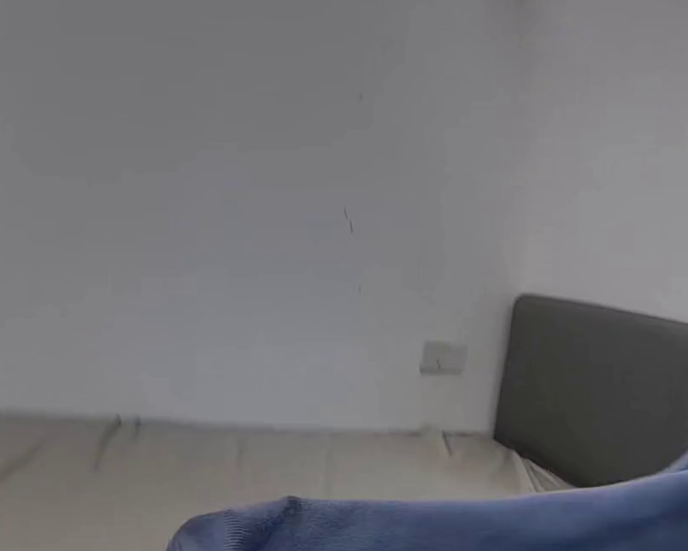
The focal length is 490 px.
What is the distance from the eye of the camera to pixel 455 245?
5.346ft

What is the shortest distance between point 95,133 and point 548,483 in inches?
63.88

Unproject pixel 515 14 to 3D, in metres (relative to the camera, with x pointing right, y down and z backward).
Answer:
(0.719, -1.012, -1.715)

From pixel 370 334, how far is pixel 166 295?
2.092 ft

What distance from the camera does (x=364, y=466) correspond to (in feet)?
4.033

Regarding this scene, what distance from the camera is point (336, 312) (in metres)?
1.489

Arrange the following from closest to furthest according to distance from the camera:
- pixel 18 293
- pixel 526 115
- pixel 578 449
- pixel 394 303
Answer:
pixel 18 293
pixel 578 449
pixel 394 303
pixel 526 115

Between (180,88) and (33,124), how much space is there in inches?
17.09

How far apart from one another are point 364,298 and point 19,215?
1054 millimetres

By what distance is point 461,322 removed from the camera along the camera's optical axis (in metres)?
1.653

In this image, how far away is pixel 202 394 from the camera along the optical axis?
4.427ft

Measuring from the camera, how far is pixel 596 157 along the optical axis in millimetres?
1439

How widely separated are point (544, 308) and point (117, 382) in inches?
52.99

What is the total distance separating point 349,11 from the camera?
147.6 cm

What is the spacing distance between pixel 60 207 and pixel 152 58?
51.3 centimetres

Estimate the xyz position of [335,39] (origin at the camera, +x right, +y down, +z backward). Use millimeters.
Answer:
(13, -743, -1461)

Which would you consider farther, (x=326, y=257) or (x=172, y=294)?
(x=326, y=257)

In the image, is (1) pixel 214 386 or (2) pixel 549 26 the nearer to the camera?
(1) pixel 214 386

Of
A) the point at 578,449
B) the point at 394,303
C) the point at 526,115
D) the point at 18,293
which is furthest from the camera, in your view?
the point at 526,115

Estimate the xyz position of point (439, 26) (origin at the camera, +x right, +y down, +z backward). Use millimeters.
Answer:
(376, -861, -1593)

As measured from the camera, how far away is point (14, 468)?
2.741 feet

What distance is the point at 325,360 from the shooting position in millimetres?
1484

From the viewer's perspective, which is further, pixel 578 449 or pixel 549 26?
pixel 549 26
